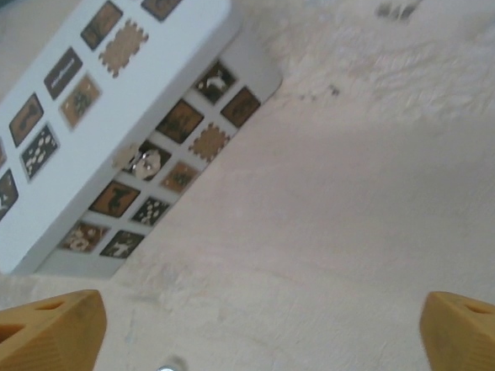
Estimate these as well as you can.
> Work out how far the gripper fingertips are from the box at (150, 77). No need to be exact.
It measures 17 centimetres.
